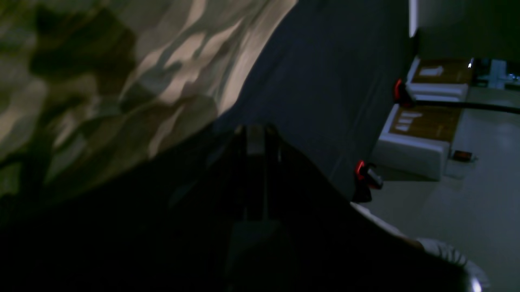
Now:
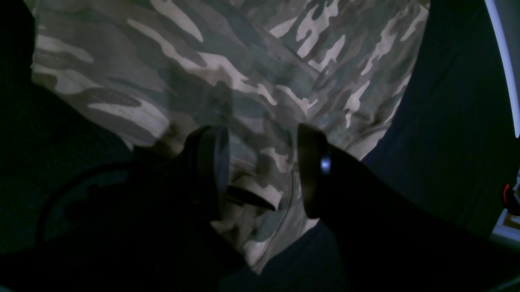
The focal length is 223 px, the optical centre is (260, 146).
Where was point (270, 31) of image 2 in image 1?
out of view
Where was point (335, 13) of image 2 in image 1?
out of view
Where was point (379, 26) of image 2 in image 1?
out of view
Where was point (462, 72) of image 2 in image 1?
out of view
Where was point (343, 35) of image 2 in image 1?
out of view
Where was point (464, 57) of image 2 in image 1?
out of view
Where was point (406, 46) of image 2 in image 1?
out of view
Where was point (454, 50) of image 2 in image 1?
out of view
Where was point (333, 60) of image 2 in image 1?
out of view
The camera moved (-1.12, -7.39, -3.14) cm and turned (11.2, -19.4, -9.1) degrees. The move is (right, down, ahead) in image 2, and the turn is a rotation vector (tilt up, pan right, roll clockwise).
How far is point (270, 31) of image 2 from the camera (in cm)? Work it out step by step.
In image 1: out of view, so can't triangulate
Depth by eye ≈ 18.9 cm
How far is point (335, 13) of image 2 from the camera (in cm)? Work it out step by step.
In image 1: out of view, so can't triangulate
Depth by eye ≈ 21.7 cm
